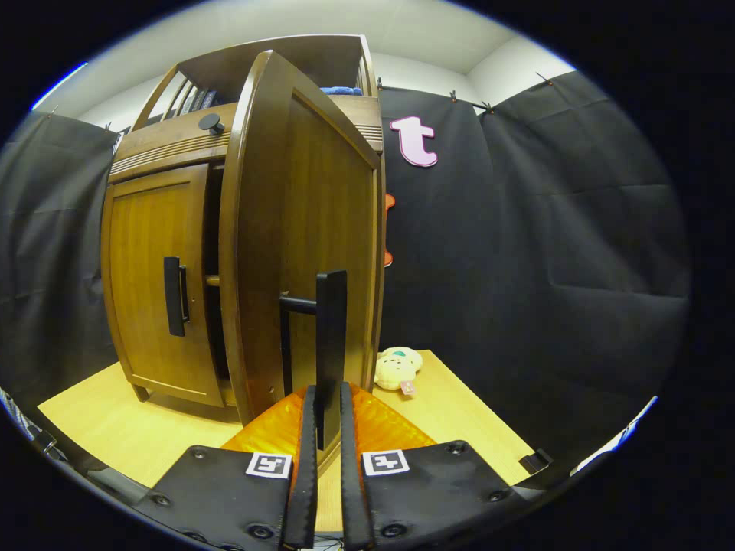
Input: From this vantage point, how far off is point x=511, y=353 in m? Round it.
Output: 0.87 m.
Input: What's the spatial distance between point x=204, y=187 and point x=494, y=226 in m? Round it.
Output: 1.10 m.
Input: Depth of point x=409, y=152 minus depth of point x=204, y=187 in m? Round it.
Output: 0.65 m.
Input: Estimate depth: point x=481, y=147. Measure in m. Round it.
Output: 0.96 m.
Input: How far away does point x=494, y=226 sit from the point where this was shot in m? Round it.
Output: 1.00 m.
Input: Depth to point x=409, y=157, please. Measure in m. Round it.
Output: 0.95 m.
Input: the camera and point x=131, y=247 more than 0.1 m apart?
Output: Yes.
